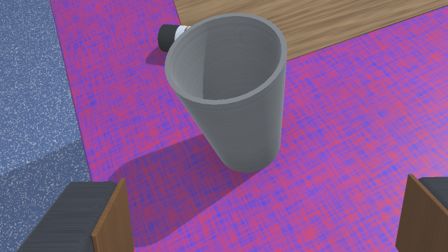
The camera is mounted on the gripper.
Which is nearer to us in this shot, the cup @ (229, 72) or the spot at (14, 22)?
the cup @ (229, 72)

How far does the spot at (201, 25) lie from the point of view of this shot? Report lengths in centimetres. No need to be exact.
23 cm

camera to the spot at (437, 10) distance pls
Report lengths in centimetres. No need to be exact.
33 cm

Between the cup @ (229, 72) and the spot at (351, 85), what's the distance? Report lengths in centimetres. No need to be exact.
11 cm

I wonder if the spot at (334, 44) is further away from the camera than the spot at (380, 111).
yep

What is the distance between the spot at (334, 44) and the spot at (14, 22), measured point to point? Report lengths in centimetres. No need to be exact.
174 cm

